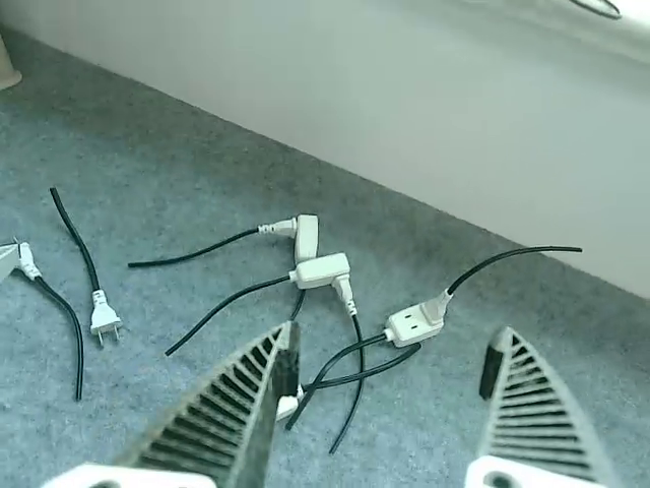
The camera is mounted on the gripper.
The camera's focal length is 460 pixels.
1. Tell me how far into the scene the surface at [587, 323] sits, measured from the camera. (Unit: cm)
Its depth is about 49.2 cm.
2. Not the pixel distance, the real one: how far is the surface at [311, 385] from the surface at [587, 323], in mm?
roughly 311 mm
